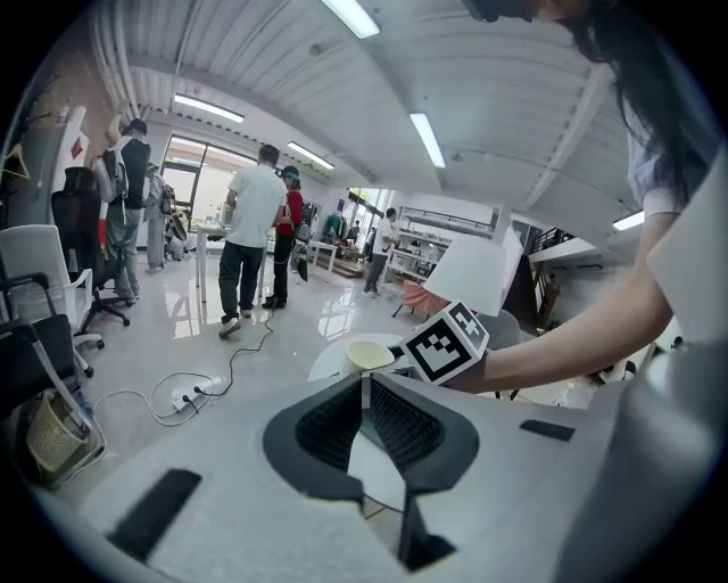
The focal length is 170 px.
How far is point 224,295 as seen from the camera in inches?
47.73

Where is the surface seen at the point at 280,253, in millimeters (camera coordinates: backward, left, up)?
(-1713, 902, 400)

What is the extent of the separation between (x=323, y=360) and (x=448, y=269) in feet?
1.183

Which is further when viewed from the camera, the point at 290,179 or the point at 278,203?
the point at 290,179

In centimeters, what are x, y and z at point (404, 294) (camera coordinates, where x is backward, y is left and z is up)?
(-253.9, -59.5, -5.5)

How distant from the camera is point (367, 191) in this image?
4.949 m

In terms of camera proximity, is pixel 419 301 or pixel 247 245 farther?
pixel 419 301

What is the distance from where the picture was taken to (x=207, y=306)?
1.401 meters

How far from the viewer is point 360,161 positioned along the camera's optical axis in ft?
11.381

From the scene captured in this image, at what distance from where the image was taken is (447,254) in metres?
0.415

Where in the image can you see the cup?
(372, 355)

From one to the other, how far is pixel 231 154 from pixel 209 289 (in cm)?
342.5

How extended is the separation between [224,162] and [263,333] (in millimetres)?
4195

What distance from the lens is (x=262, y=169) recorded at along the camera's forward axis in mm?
1059

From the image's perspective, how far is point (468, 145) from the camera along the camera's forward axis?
1.889 m

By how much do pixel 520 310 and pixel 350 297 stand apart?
5358 millimetres

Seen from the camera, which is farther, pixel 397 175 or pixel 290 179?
pixel 397 175

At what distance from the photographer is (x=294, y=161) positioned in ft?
12.733
